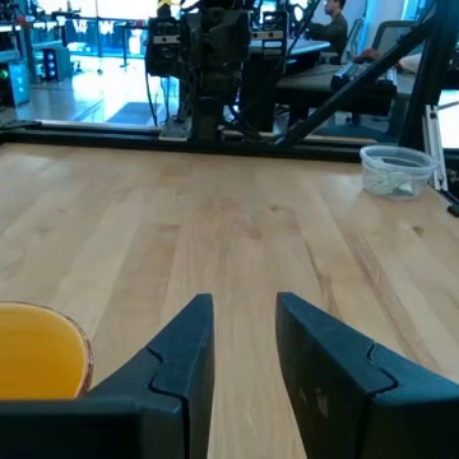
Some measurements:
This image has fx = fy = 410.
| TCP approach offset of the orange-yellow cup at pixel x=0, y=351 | 52 mm. |
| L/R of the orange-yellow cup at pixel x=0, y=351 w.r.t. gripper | Left. |
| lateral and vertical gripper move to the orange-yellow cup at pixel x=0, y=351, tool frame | 97 mm left; 52 mm down. |
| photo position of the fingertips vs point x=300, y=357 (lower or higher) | Higher. |
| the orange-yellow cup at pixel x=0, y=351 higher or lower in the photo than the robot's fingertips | Lower. |
